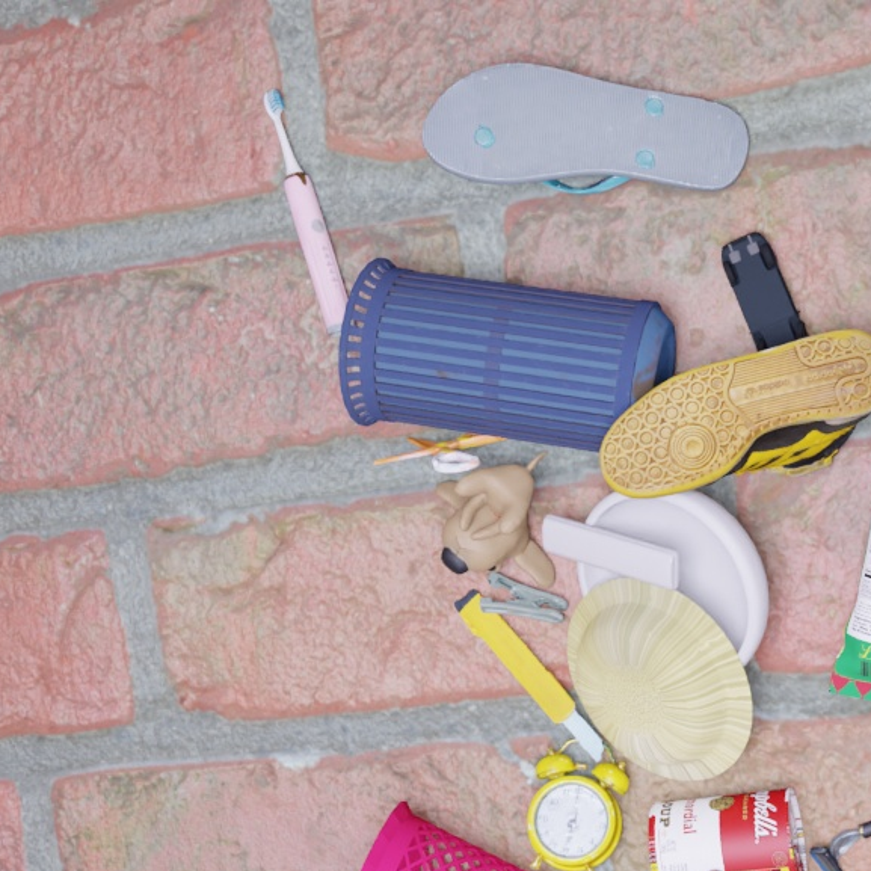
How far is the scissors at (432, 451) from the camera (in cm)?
117.4
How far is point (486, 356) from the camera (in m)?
1.06
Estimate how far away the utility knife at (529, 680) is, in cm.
120.0
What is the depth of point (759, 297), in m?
1.11
